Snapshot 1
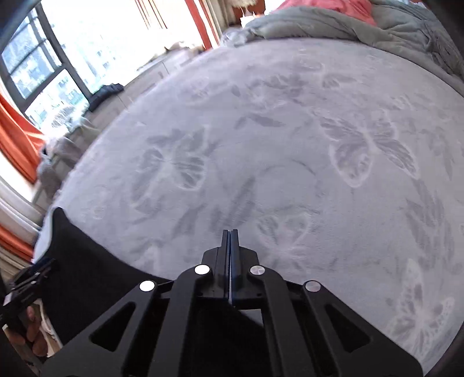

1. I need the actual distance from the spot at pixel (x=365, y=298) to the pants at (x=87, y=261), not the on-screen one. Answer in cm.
26.5 cm
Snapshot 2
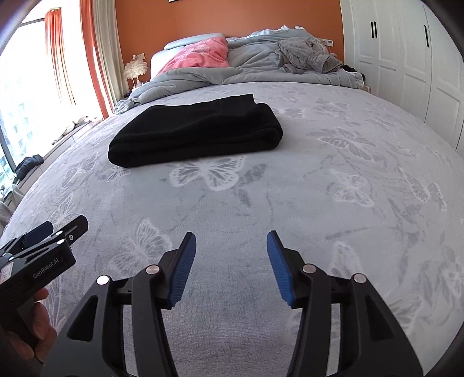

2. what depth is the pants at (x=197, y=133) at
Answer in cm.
26.4 cm
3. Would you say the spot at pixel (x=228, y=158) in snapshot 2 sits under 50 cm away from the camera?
Yes
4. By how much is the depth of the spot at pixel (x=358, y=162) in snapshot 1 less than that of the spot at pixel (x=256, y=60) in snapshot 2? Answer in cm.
92.6 cm
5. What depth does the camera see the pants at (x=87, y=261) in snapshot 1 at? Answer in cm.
13.5 cm
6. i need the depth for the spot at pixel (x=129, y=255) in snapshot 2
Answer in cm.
15.2 cm
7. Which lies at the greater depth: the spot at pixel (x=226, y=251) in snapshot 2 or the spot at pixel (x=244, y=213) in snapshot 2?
The spot at pixel (x=244, y=213) in snapshot 2
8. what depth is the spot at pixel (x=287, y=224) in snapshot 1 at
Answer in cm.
14.2 cm
